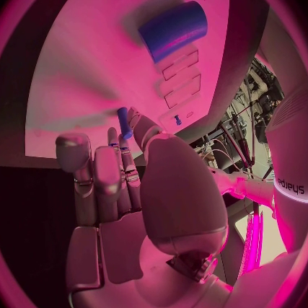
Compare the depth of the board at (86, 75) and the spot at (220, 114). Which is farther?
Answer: Comparing the spot at (220, 114) and the board at (86, 75), the more distant object is the spot at (220, 114).
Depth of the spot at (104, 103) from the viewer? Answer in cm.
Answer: Measured from the camera, the spot at (104, 103) is 12.5 cm away.
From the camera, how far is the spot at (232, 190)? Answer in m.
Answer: The estimated depth of the spot at (232, 190) from the camera is 0.391 m.
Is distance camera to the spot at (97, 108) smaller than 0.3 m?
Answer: yes
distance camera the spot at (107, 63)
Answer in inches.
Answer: The distance from the camera to the spot at (107, 63) is 3.2 in.
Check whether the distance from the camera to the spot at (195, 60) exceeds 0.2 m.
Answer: no
